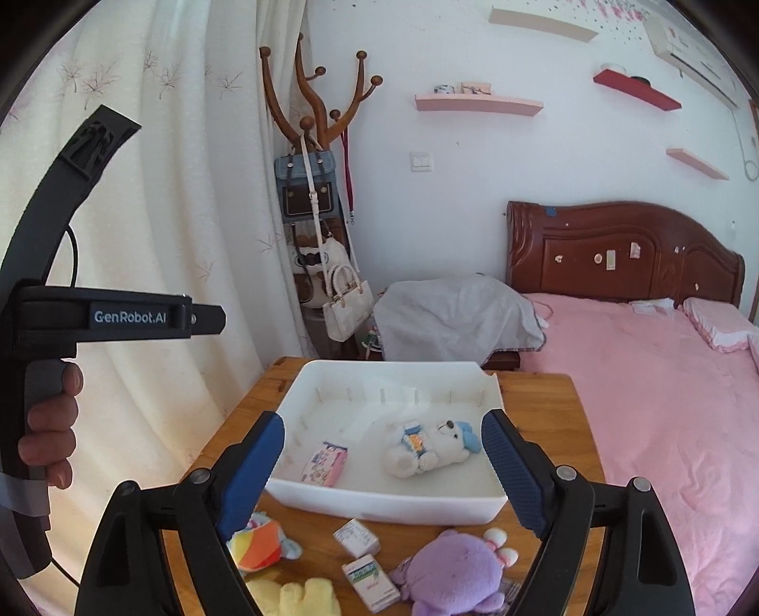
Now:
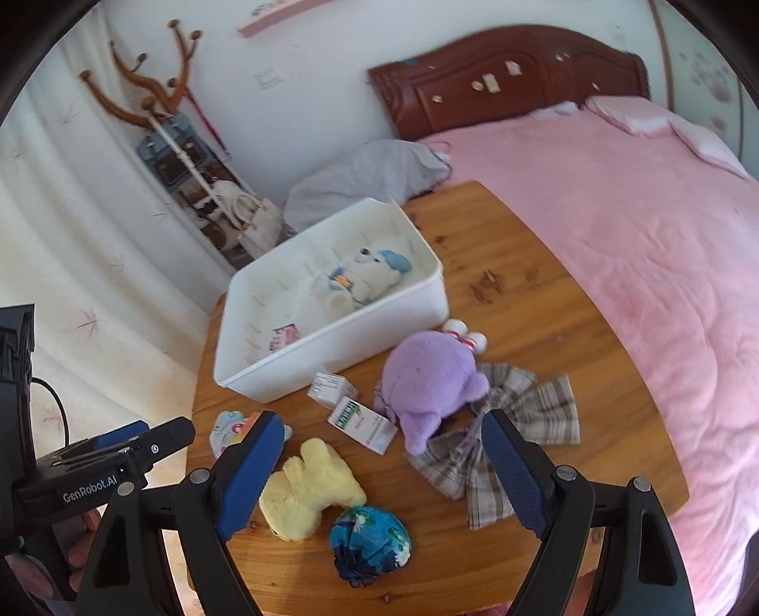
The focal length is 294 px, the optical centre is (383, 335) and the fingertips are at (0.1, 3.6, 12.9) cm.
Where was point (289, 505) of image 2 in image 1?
out of view
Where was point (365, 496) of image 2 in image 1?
out of view
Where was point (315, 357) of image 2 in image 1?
[357, 506]
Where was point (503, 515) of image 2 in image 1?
out of view
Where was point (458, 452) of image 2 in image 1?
out of view
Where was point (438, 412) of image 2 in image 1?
[450, 611]
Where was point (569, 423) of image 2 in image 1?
out of view
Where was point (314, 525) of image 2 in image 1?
out of view
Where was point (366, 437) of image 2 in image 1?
[373, 601]
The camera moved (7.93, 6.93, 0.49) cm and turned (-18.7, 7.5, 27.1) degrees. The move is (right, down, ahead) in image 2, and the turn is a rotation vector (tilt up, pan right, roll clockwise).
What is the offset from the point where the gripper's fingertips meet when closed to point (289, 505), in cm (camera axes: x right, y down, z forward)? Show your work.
Same point in image 1: out of view, so can't triangulate
Estimated depth ≈ 25.2 cm
Right of the camera ≈ -9.6 cm
Down from the camera ≈ 17.3 cm
Offset = (right, down, depth) − fingertips = (-9.6, 17.3, 25.2) − (0.1, 3.6, 12.9) = (-9.7, 13.7, 12.3) cm
Between the fingers? no
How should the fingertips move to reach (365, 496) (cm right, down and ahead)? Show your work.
Same point in image 1: out of view, so can't triangulate
Estimated depth ≈ 26.0 cm
Right of the camera ≈ -1.7 cm
Down from the camera ≈ 16.1 cm
Offset = (right, down, depth) − fingertips = (-1.7, 16.1, 26.0) − (0.1, 3.6, 12.9) = (-1.8, 12.5, 13.1) cm
Between the fingers? no
